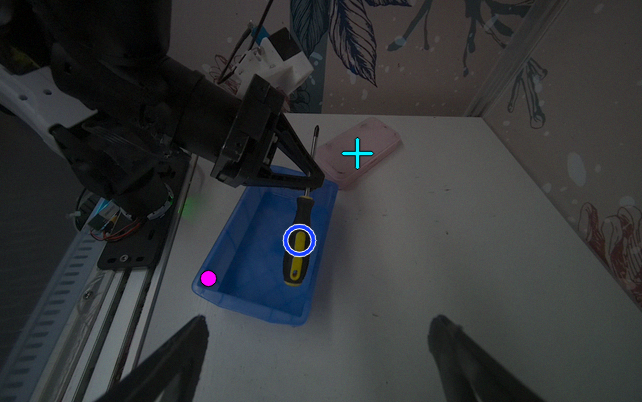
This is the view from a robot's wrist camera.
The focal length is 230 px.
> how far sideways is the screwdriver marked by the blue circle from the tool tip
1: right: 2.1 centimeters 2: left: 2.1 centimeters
2
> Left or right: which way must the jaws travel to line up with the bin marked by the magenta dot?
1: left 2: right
1
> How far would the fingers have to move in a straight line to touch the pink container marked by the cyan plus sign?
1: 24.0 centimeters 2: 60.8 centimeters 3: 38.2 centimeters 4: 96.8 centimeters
3
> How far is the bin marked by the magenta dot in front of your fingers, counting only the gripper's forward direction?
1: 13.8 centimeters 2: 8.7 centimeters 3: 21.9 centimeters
1
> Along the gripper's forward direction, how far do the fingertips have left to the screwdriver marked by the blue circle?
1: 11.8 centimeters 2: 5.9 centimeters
1
